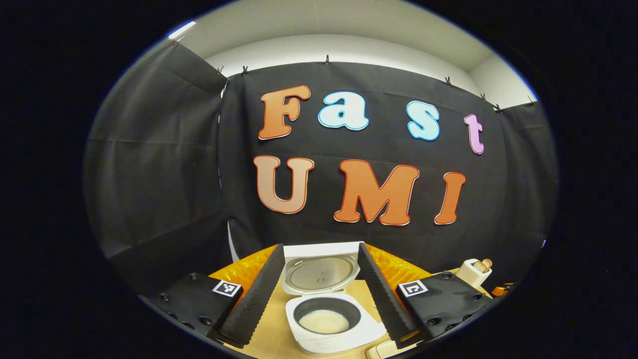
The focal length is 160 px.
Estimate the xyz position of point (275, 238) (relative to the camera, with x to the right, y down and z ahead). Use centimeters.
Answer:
(-23.2, 36.0, 80.3)

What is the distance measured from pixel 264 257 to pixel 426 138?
0.792 m

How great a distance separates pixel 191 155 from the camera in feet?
1.879

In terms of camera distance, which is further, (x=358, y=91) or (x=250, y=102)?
(x=250, y=102)

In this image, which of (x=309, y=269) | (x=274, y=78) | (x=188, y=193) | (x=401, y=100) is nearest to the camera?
(x=309, y=269)

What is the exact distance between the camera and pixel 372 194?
654 millimetres

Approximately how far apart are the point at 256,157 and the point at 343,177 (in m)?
0.443

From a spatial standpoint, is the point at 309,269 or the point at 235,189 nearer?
the point at 309,269

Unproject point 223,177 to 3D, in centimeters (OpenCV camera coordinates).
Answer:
(-53.6, -1.7, 79.0)

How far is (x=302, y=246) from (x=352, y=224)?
39.0cm

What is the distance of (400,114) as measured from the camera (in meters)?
0.615

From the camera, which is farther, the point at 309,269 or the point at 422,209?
the point at 422,209

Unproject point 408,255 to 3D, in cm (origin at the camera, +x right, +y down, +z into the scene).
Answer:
(46.7, 43.5, 63.8)

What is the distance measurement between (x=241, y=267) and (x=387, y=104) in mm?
810

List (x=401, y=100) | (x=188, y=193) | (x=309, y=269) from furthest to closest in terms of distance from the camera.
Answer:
(x=401, y=100)
(x=188, y=193)
(x=309, y=269)

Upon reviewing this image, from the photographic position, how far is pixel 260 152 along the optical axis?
747 mm

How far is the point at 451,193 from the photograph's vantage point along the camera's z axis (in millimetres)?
585

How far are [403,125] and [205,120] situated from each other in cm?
100.4

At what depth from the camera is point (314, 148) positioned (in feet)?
2.269

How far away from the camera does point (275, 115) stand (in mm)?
716

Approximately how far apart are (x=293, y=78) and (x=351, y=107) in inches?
15.07

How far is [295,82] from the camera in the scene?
0.689 metres

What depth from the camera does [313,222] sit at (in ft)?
2.378
